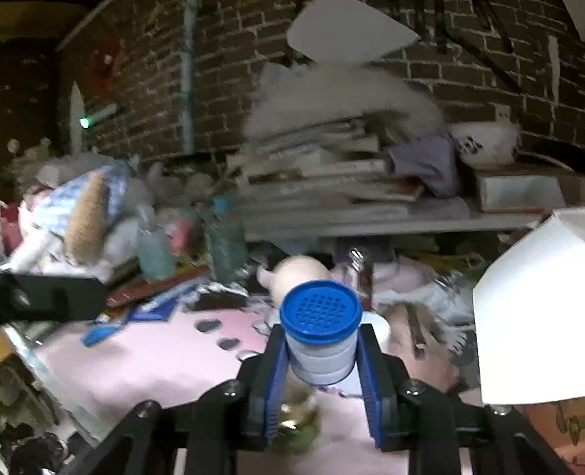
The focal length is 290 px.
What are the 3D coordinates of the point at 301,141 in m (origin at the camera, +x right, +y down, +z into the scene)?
(0.011, -0.138, 0.403)

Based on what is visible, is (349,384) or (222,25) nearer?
(349,384)

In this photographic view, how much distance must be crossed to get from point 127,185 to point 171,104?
1.999ft

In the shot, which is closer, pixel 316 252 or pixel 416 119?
pixel 316 252

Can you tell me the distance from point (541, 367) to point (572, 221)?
0.371 feet

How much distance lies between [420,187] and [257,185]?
25.1 cm

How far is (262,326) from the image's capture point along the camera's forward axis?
285mm

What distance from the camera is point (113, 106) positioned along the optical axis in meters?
0.893

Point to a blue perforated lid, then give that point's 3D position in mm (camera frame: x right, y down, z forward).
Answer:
(320,331), at (9, 30, 91)

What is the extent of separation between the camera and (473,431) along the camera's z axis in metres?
0.054

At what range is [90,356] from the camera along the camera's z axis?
9.28 inches

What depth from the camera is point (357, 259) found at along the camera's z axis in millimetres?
207

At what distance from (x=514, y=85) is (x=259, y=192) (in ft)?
2.026

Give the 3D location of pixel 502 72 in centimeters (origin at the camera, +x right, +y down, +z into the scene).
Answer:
(46.1, -39.4, 45.8)

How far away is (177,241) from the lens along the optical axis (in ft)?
1.300

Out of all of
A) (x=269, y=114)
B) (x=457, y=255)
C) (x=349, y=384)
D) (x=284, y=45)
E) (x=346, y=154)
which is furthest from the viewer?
(x=284, y=45)

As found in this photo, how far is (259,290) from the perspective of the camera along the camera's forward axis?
350 mm

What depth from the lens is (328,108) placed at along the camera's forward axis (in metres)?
0.471
